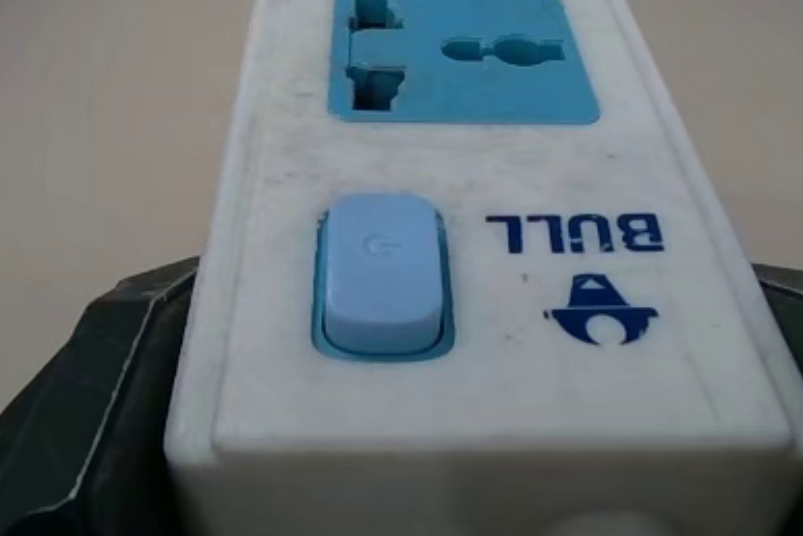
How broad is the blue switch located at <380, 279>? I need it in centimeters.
1.0 cm.
